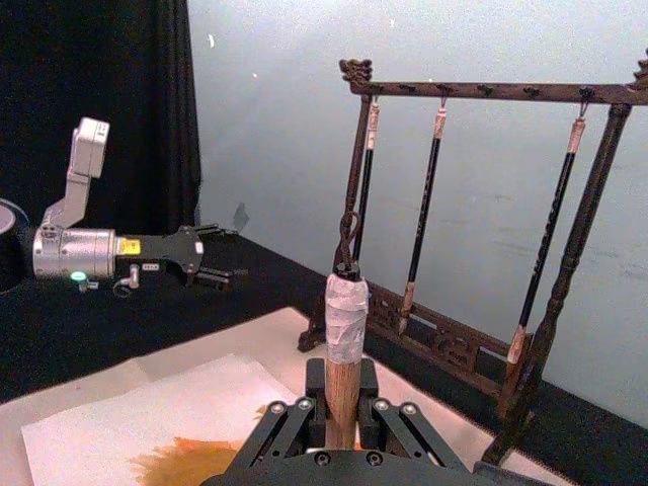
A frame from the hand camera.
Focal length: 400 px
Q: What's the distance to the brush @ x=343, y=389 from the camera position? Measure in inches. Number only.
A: 5.5
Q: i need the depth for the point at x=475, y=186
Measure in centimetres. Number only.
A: 54.4
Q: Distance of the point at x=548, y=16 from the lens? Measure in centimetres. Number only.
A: 45.1
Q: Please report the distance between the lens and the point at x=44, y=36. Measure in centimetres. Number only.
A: 82.7
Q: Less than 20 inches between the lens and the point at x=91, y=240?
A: Yes
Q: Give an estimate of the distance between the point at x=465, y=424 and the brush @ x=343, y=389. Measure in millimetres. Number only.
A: 349
